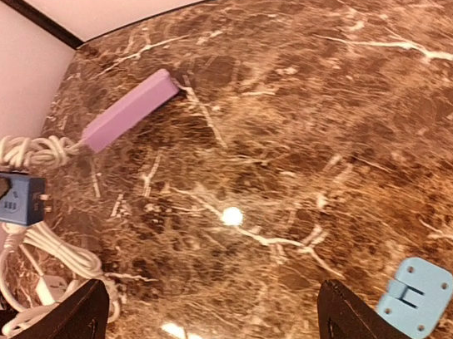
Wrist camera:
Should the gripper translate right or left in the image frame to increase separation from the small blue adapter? right
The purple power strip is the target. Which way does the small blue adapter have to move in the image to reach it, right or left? right
